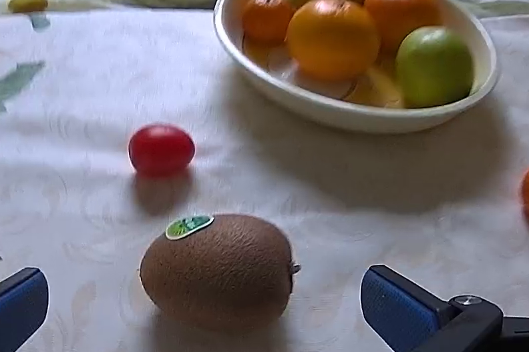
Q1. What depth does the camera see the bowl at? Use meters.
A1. ~0.250 meters

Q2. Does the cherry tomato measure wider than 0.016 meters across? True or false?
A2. true

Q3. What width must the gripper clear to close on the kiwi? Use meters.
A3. ~0.060 meters

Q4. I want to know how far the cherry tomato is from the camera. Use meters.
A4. ~0.252 meters

